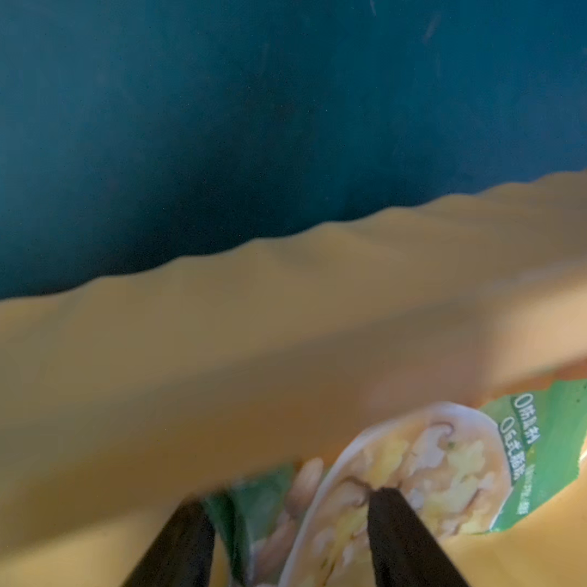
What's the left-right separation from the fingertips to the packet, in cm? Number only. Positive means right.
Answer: 6.7
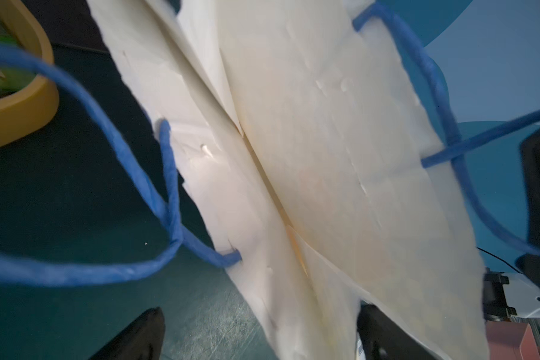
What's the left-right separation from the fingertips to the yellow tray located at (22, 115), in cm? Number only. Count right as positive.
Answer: -18.0
